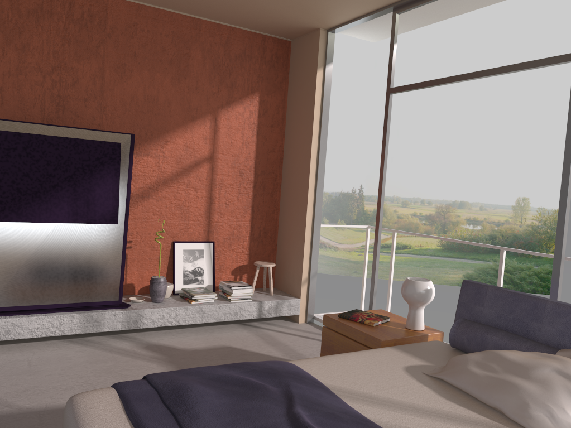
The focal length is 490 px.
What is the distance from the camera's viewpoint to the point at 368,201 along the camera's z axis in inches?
862

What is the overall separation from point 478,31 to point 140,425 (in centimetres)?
2264

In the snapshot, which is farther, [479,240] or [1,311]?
[479,240]

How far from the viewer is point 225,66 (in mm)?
5310

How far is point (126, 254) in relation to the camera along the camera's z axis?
4.94 m

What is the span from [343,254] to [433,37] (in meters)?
10.1

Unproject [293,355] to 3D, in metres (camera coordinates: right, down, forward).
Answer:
(0.07, 1.24, 4.35)

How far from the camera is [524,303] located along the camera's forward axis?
110 inches

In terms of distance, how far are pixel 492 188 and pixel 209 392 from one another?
835 inches

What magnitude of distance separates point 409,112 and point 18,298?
19661mm

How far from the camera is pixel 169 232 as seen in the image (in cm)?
515

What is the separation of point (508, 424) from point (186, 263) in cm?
376

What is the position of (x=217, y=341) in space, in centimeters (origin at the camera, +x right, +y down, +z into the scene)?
(-63, 118, 457)

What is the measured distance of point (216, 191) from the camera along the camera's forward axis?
5381 mm

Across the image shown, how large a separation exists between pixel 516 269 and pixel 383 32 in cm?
1866

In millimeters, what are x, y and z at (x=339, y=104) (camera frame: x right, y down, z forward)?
(2373, -4869, 21919)

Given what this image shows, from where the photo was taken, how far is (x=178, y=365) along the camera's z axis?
3918mm

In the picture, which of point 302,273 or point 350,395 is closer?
point 350,395

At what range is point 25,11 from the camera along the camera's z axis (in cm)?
432

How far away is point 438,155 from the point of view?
21369 millimetres

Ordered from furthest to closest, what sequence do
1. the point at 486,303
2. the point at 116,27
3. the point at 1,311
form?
the point at 116,27 → the point at 1,311 → the point at 486,303

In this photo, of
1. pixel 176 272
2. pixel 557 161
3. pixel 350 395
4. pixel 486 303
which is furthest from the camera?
pixel 557 161

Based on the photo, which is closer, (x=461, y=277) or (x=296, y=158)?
(x=296, y=158)
